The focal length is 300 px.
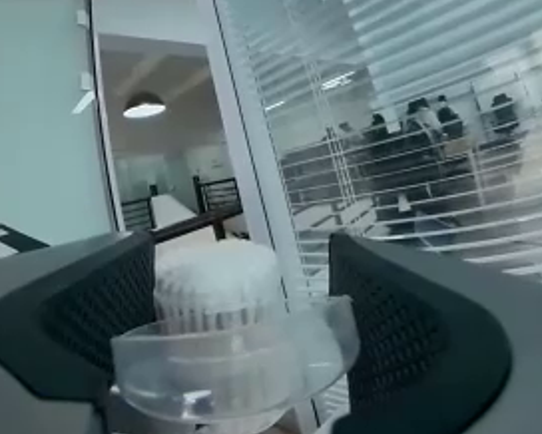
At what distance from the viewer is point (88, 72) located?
3.615 ft

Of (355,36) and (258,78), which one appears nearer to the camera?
(355,36)

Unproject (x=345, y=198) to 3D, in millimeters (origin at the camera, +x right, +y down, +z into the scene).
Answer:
(116, -26, 477)

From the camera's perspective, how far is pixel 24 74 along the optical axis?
3.013ft

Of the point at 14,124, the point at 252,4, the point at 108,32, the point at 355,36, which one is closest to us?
the point at 355,36

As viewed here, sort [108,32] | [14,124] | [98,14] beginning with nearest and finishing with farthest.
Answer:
[14,124] → [98,14] → [108,32]

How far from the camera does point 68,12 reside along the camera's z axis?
986mm

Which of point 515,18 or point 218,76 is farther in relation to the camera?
point 218,76

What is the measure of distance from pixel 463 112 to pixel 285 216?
0.334m

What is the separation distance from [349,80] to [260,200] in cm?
26.4

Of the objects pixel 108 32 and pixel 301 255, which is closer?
pixel 301 255

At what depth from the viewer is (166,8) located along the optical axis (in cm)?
153.9

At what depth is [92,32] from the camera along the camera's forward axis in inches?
42.78

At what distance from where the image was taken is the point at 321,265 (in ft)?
1.802

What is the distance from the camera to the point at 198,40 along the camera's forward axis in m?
1.766

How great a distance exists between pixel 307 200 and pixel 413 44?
29.6cm

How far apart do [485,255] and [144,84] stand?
12.966 ft

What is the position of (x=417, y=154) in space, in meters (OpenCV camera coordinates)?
(0.197, -0.072, 0.384)

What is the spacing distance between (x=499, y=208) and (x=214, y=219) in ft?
5.720

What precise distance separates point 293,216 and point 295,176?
0.073 metres

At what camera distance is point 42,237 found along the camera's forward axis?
1059 millimetres

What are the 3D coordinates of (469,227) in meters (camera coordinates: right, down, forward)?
(0.254, 0.030, 0.374)

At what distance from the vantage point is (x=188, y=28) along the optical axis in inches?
66.89
